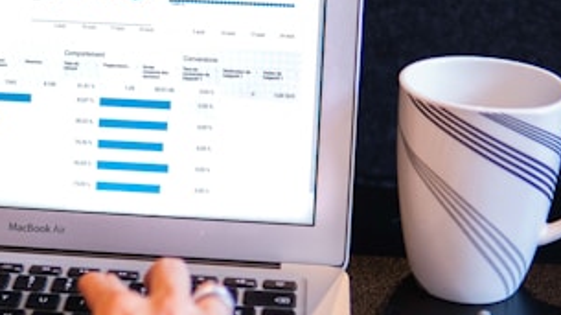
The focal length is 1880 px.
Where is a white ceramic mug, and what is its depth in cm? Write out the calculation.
Position in the image: (488, 170)
Opposite edges: (457, 301), (514, 61)
Size in pixels = √((514 - 457)² + (301 - 61)²) = 247 px
Actual size ≈ 12.4 cm
Depth = focal length · actual size / size in pixels = 1880 · 12.4 / 247 = 94.4 cm
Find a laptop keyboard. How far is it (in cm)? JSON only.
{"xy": [54, 306], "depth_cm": 94.4}
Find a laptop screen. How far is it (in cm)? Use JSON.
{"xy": [50, 37], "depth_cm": 99.3}
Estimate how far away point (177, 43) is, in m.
0.984
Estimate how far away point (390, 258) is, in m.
1.027
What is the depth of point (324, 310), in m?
0.942
